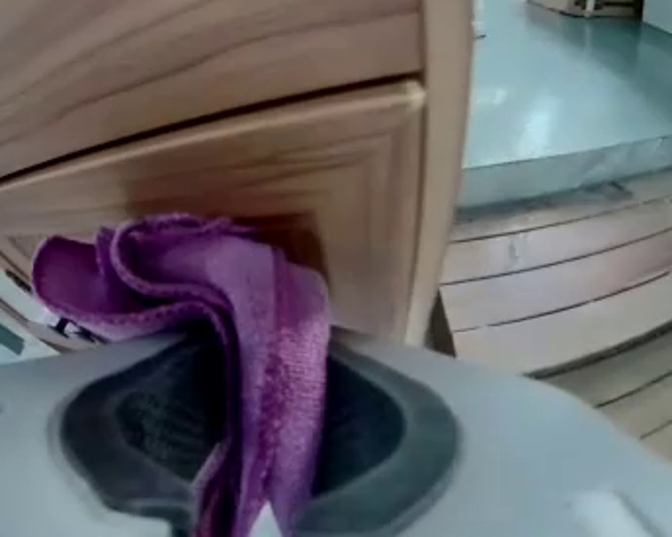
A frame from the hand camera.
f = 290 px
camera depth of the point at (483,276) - 576 millimetres.
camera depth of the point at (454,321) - 541 millimetres.
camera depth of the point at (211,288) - 93 millimetres.
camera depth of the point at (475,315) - 550 millimetres.
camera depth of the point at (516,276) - 577 millimetres.
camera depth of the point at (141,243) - 87 millimetres.
